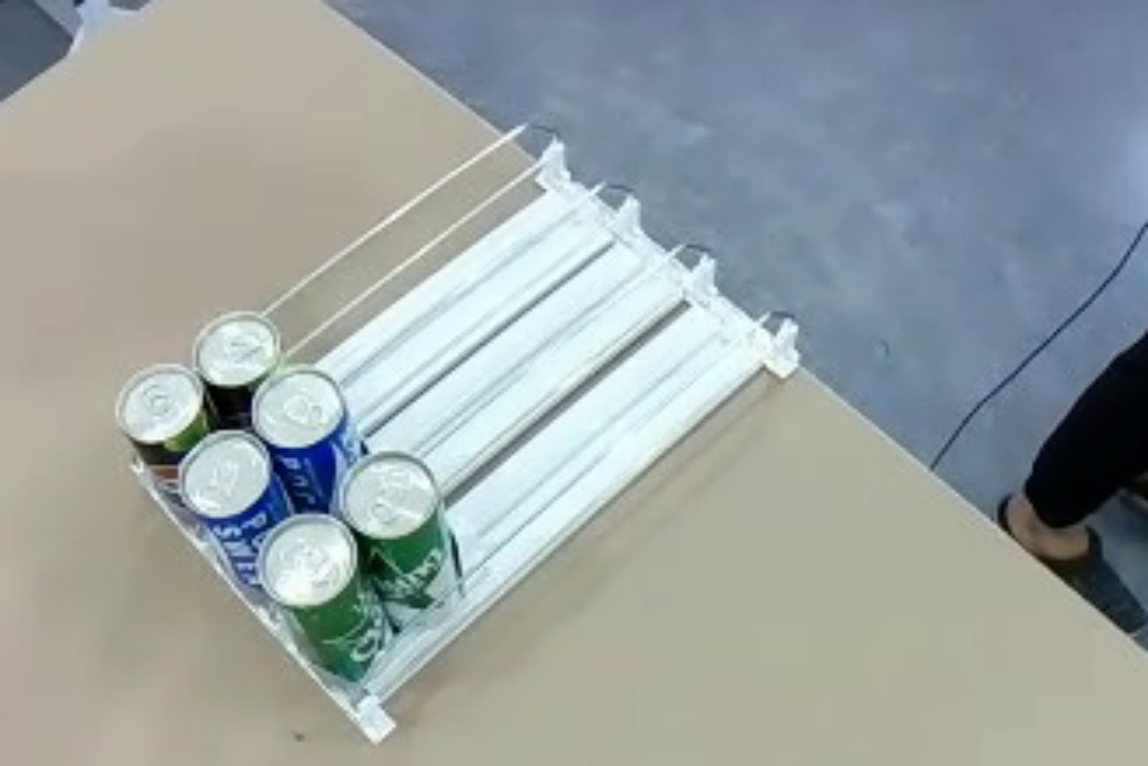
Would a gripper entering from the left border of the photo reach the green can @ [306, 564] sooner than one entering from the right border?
yes
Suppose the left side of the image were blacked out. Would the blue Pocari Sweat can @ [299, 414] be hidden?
yes
